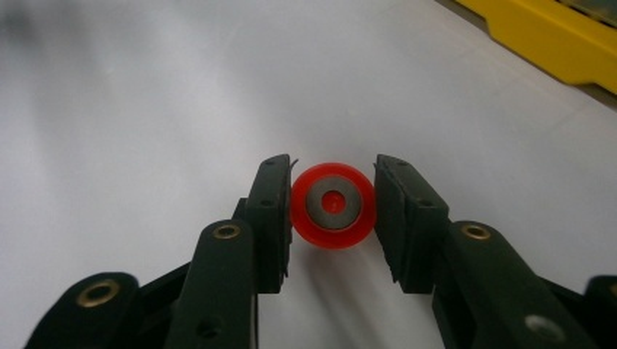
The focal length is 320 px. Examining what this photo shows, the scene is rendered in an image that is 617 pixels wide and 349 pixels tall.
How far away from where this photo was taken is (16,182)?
5.58 inches

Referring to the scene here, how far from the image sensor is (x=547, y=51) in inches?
6.39

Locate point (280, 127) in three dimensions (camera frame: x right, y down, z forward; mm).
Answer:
(-14, -23, 154)

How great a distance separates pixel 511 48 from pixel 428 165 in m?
0.097

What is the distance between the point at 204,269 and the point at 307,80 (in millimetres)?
134

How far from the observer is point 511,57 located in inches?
6.93

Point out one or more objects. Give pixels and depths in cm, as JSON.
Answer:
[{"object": "small red disc", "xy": [332, 204], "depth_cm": 9.0}]

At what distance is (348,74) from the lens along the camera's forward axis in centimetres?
17.2

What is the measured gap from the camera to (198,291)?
5.2 cm

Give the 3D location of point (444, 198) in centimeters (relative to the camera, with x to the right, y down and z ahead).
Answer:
(5.7, 1.0, 13.3)

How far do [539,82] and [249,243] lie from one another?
0.587 ft

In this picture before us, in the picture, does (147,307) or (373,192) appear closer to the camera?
(147,307)

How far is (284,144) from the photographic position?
14.9cm

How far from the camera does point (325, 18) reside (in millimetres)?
199

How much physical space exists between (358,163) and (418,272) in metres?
0.073

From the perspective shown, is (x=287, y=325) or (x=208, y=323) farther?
(x=287, y=325)

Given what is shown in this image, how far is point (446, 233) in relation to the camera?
0.228ft
